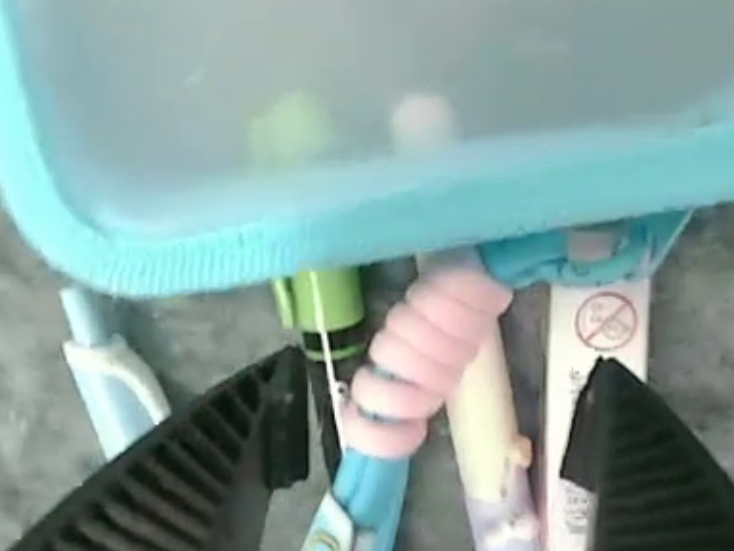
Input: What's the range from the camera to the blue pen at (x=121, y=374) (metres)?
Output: 0.167 m.
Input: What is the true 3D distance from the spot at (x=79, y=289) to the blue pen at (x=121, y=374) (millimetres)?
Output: 18 mm
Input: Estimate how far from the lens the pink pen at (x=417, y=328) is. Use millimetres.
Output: Approximately 153 mm.
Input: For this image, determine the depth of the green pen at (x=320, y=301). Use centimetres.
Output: 15.4 cm, roughly.
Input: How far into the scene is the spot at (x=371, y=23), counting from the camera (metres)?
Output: That's 0.142 m.
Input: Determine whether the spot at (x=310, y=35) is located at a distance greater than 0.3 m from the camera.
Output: no
